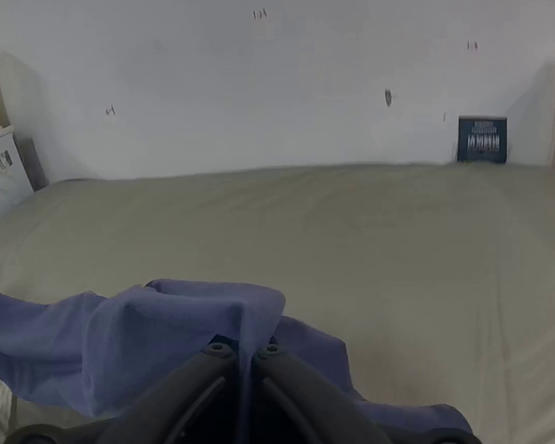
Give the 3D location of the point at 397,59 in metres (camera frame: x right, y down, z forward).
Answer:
(0.346, -0.445, 0.695)

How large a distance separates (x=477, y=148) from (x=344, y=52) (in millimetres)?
501

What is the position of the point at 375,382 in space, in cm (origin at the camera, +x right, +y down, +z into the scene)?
(10.6, 17.0, 27.3)

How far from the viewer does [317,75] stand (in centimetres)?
76.6

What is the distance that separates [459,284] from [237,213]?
0.451 m

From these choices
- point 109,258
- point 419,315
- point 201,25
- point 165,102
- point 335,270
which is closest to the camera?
point 419,315

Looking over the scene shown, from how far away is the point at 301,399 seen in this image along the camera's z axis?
0.069m

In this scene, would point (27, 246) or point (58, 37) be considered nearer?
point (27, 246)

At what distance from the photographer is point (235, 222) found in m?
0.602

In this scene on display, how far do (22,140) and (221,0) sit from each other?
4.267ft

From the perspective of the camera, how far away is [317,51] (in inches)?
28.69

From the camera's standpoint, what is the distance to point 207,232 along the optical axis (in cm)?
58.0

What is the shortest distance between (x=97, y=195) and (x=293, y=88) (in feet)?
2.397

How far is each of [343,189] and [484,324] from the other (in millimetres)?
440

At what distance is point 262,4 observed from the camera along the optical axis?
681mm

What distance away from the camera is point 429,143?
0.797m

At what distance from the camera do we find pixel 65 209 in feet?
2.624

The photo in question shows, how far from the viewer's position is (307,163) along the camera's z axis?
90.9cm

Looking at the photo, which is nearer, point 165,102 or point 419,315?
point 419,315

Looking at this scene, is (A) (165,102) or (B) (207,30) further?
(A) (165,102)

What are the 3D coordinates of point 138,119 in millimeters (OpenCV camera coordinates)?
(-503, -371, 940)

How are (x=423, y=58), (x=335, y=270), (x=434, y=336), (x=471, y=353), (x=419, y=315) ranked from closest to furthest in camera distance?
(x=471, y=353)
(x=434, y=336)
(x=419, y=315)
(x=335, y=270)
(x=423, y=58)

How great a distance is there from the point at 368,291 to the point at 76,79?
1247mm
